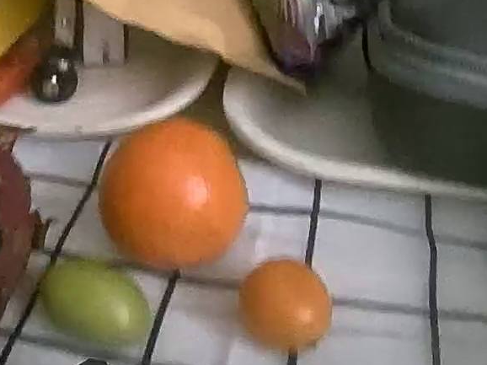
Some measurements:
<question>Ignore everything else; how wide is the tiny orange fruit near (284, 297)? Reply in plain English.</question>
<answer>From the image, the width of the tiny orange fruit near (284, 297) is estimated at 2.9cm.</answer>
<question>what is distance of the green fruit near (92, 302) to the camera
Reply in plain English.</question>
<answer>The image puts the green fruit near (92, 302) at a depth of 18.0cm.</answer>
